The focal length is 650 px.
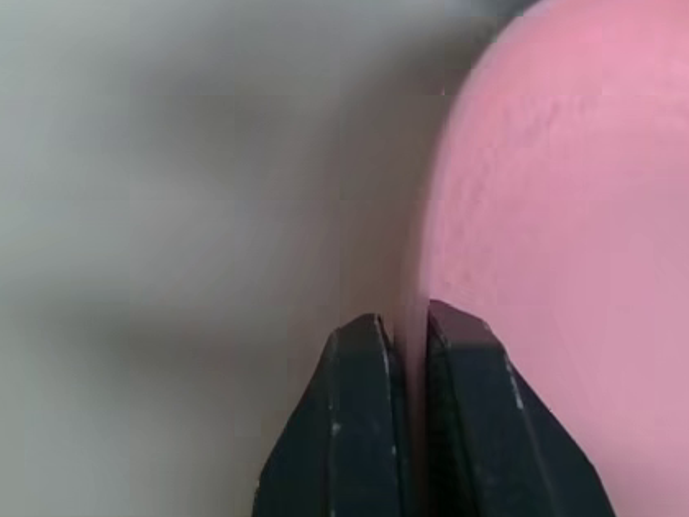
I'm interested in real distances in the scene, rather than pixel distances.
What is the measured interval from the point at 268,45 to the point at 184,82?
0.078 ft

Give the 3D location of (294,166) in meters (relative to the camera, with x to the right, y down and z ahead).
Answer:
(-0.012, -0.021, 0.152)

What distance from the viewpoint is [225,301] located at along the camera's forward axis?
0.449 feet

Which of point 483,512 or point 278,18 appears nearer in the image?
point 483,512

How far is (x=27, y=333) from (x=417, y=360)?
83 millimetres

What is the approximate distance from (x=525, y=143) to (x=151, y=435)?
0.095m

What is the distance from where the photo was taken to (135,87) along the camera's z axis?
0.492 feet

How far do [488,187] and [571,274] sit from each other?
2.5cm

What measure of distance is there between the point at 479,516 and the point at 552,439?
0.042ft

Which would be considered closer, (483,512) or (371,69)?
(483,512)

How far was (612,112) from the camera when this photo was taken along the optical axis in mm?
150

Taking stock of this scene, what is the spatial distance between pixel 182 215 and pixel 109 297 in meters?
0.024

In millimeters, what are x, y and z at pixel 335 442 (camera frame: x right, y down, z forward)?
(-1, 19, 65)

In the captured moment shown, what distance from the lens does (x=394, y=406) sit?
7.0 cm

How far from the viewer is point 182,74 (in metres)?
0.154

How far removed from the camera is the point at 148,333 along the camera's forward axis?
131 millimetres

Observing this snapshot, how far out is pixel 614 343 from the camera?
13.1 cm

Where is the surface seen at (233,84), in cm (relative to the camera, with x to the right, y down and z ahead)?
(-2.6, -4.2, 15.6)

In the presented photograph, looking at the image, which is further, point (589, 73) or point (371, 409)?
point (589, 73)

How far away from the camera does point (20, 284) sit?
5.06 inches

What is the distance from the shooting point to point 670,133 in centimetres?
15.9
